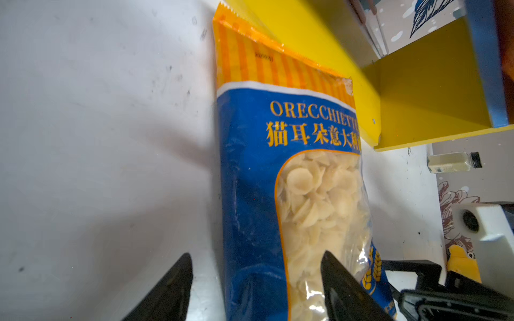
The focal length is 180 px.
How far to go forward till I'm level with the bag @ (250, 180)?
3.3 cm
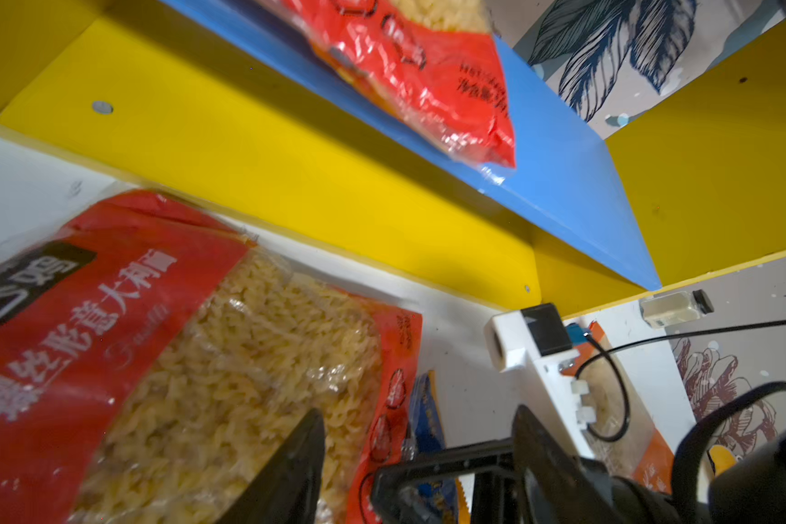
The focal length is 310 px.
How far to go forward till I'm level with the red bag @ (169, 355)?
3.2 cm
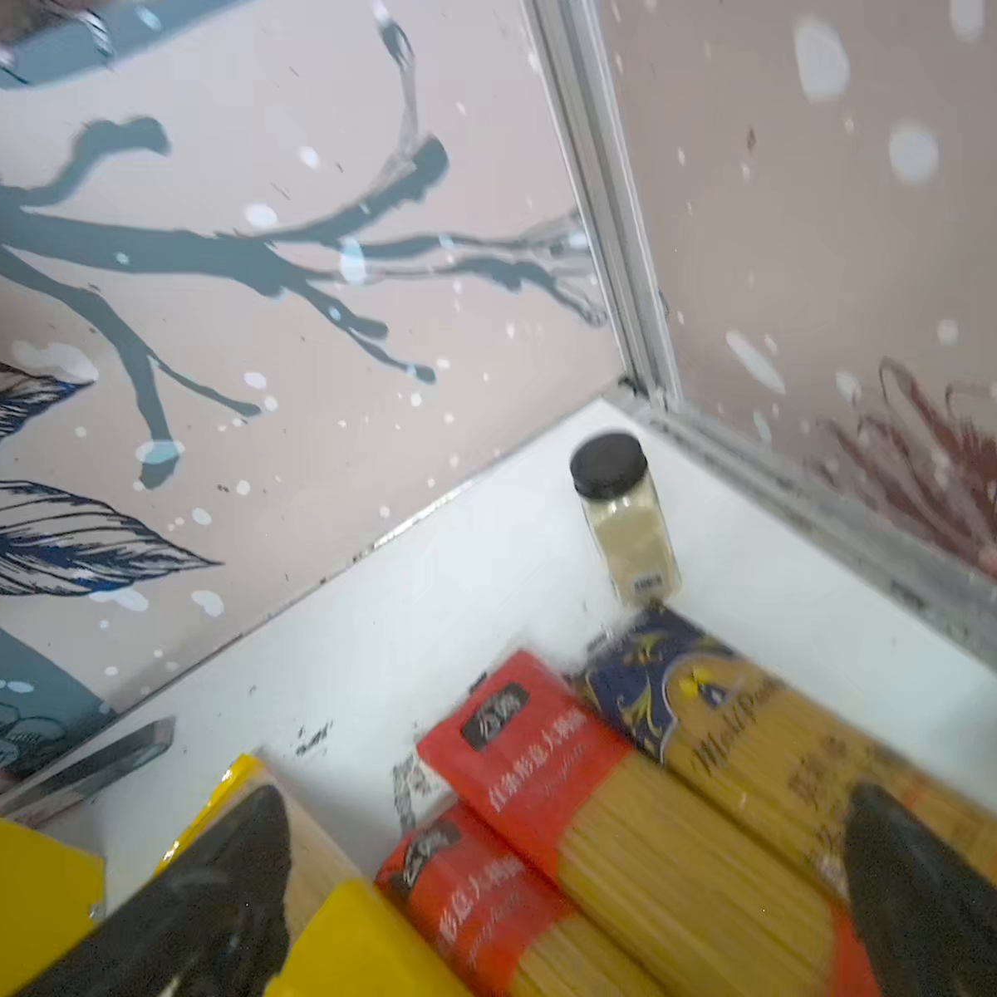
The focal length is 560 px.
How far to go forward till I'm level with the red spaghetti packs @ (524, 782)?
12.5 cm
